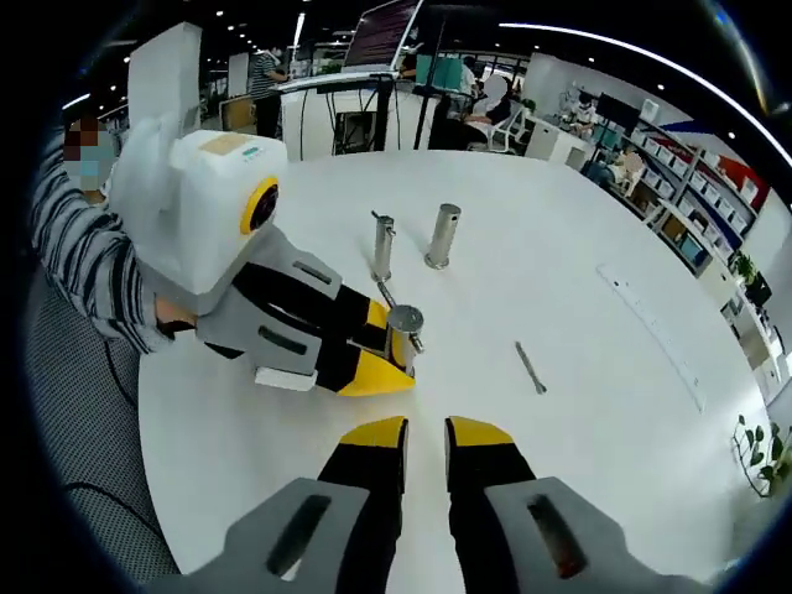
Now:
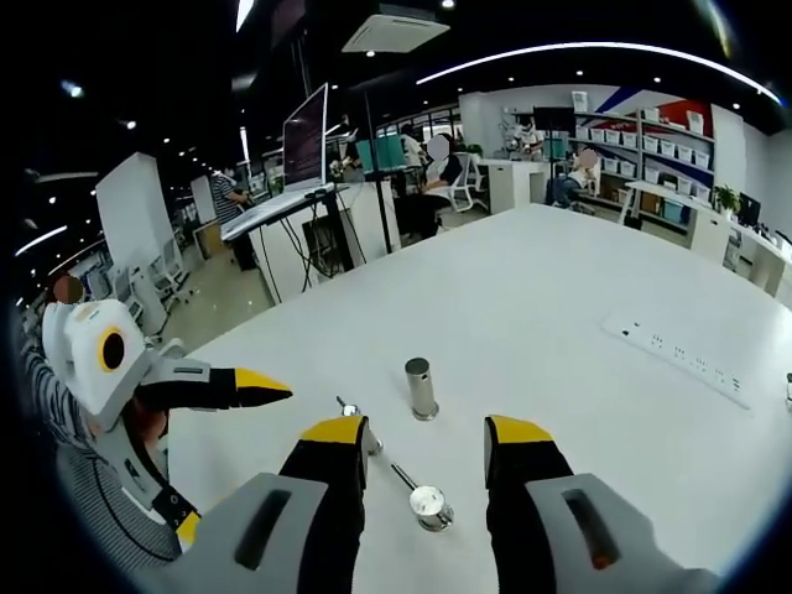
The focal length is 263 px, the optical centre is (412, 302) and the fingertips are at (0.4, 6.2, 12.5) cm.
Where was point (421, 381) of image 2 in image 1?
[449, 223]
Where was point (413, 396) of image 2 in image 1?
[433, 238]
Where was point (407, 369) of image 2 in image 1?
[442, 208]
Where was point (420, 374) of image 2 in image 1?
[451, 214]
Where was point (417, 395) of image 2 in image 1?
[438, 237]
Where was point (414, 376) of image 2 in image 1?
[446, 215]
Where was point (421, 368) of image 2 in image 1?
[453, 210]
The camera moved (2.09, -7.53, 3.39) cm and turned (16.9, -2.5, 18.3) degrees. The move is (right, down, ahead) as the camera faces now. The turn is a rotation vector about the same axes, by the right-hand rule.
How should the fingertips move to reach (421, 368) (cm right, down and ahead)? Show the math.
Same point in image 1: (453, 210)
Lens distortion: too large to triangulate
Depth ≈ 20.2 cm
Right of the camera = (x - centre x) * depth / focal length = (421 - 412) * 20.2 / 263 = 0.7 cm
Down from the camera = (y - centre y) * depth / focal length = (368 - 302) * 20.2 / 263 = 5.1 cm
Offset = (right, down, depth) - fingertips = (0.7, 5.1, 20.2) - (0.4, 6.2, 12.5) = (0.3, -1.1, 7.7) cm
Would the fingertips close on that exact spot? no
